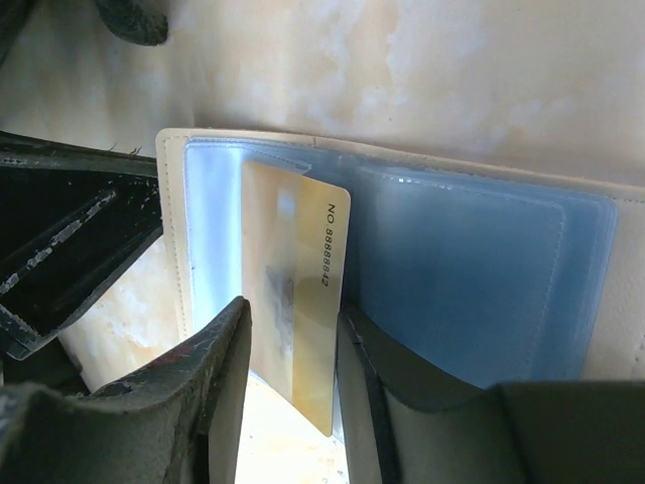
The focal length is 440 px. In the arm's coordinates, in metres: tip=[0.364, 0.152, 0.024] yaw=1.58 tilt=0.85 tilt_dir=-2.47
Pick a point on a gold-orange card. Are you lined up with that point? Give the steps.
Gold-orange card: pixel (297, 262)
Spot straight below the gripper: (295, 305)
Error right in the picture ≈ 0.008 m
Error up in the picture ≈ 0.019 m
Picture right, in the arm's axes = (cos(yaw), sin(yaw)) = (cos(1.58), sin(1.58)) = (-0.009, 1.000)
Picture up, in the arm's axes = (-sin(yaw), cos(yaw)) = (-1.000, -0.009)
Move = error right · picture right + error up · picture up = 0.008 · (-0.009, 1.000) + 0.019 · (-1.000, -0.009) = (-0.019, 0.008) m
Target = tip + move = (0.364, 0.152) + (-0.019, 0.008) = (0.345, 0.160) m
Length of the move = √((-0.019)² + 0.008²) = 0.021 m
Lined up (within 0.02 m)? 0.021 ≥ 0.02, so no
